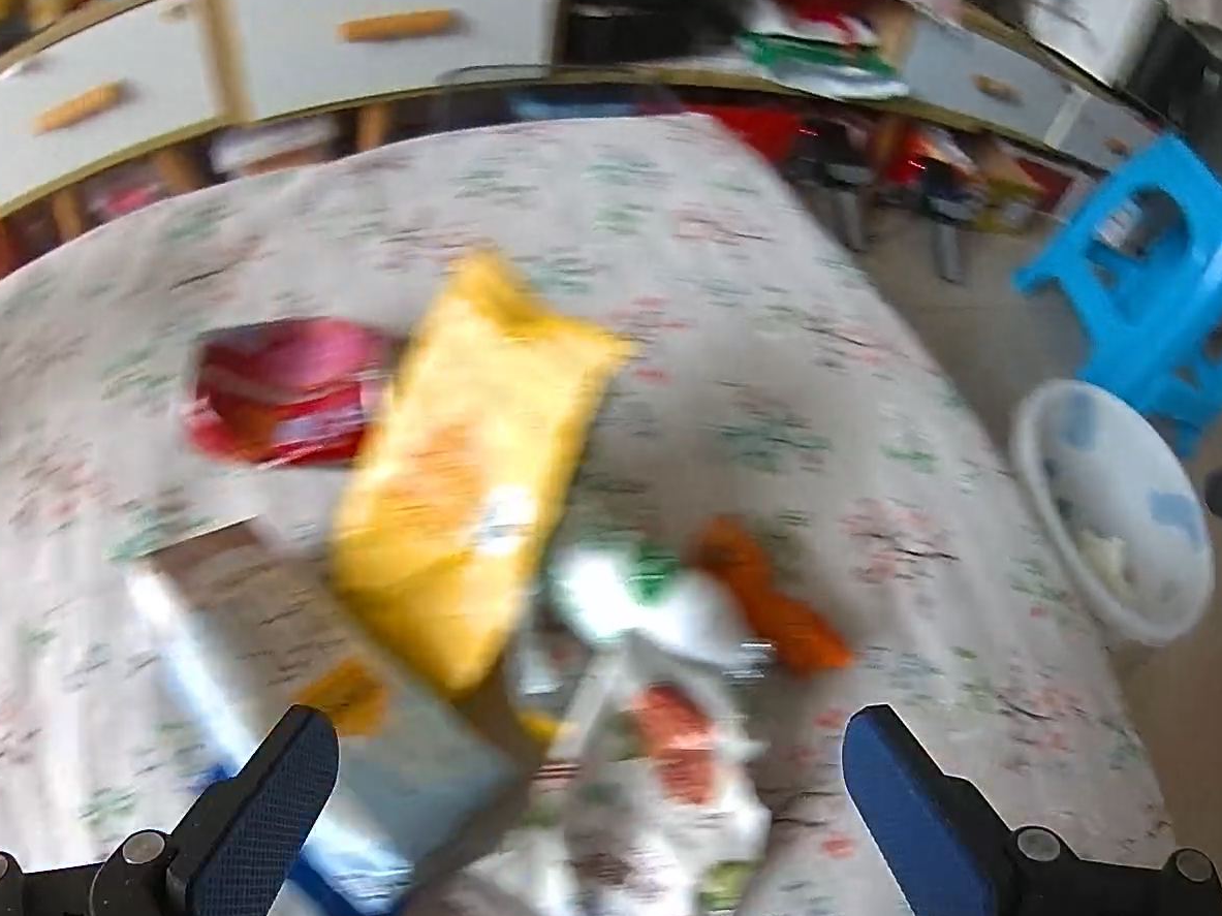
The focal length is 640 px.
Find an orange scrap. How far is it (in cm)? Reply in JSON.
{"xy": [770, 590], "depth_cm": 20.8}
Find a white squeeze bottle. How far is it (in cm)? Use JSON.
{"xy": [655, 590], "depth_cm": 18.0}
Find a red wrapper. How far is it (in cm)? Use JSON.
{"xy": [283, 395], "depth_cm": 20.6}
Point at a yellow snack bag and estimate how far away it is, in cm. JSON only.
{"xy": [468, 467], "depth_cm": 18.3}
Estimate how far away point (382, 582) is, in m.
0.19
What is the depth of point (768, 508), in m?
0.24
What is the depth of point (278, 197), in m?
0.29
